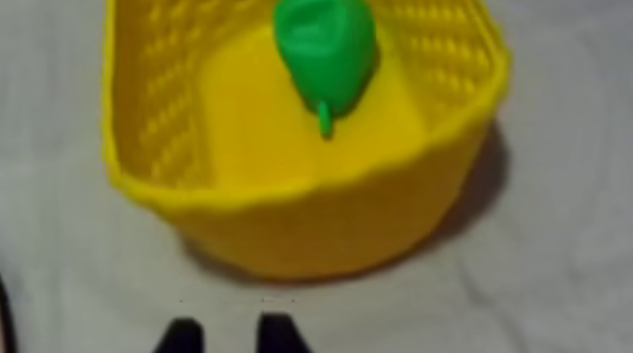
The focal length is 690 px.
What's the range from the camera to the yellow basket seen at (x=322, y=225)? about 284 mm
